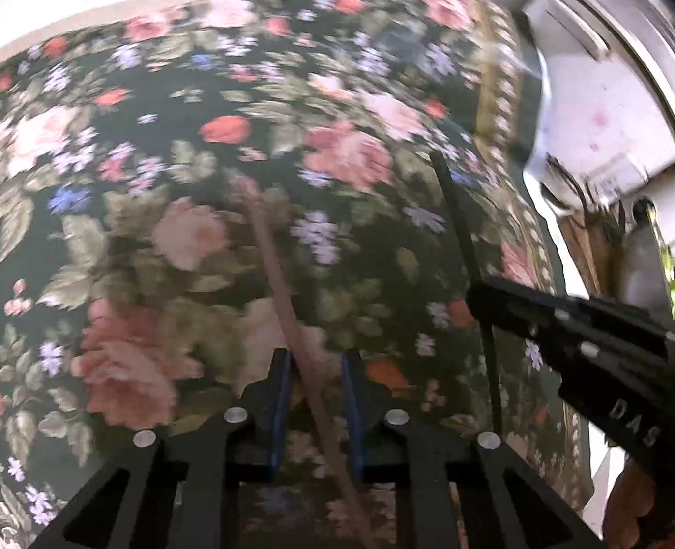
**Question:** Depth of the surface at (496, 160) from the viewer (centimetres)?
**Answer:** 25.7cm.

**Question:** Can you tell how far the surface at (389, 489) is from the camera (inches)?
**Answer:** 4.7in.

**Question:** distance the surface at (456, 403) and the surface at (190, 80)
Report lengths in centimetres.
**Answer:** 25.9cm.

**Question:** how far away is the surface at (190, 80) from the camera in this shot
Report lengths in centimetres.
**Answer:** 15.6cm.

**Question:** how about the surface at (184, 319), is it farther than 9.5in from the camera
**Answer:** No.

